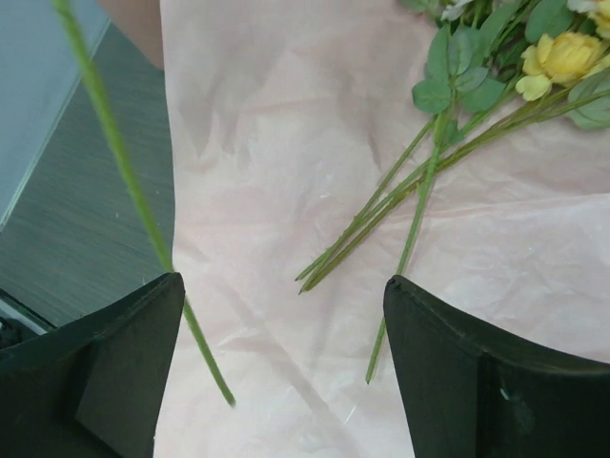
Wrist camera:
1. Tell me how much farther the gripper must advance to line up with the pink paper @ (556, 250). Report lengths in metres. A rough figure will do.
0.13 m in the pointing direction.
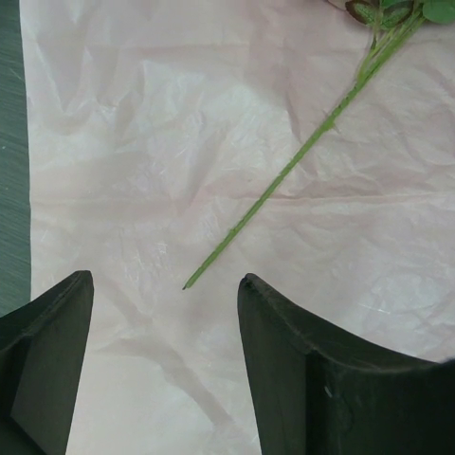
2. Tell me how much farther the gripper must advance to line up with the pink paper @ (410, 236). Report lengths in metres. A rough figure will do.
0.12 m in the pointing direction.
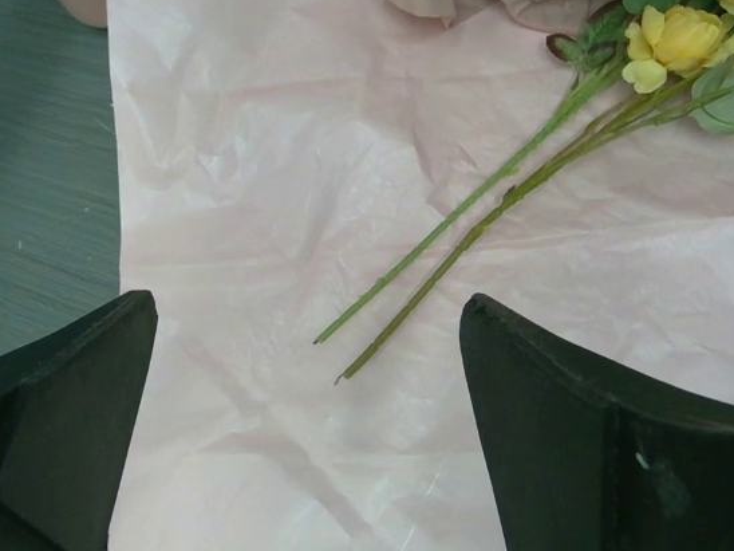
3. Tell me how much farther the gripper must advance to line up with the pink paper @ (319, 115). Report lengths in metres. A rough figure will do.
0.27 m in the pointing direction.
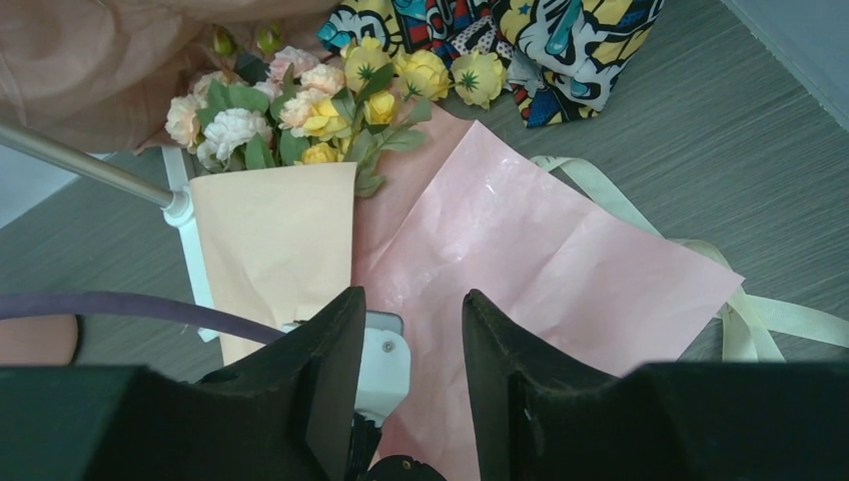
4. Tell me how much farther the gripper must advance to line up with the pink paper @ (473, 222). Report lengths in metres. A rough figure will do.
0.21 m in the pointing direction.
